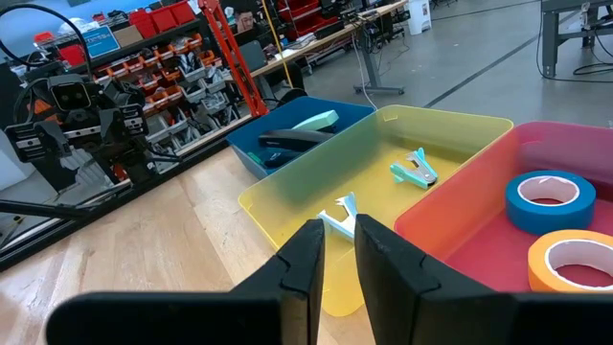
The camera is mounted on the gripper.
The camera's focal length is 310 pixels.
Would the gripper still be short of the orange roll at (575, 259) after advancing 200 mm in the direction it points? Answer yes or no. No.
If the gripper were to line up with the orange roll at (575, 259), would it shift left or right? Right.
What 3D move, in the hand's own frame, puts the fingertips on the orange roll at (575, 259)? 180 mm to the right / 77 mm down / 87 mm forward.
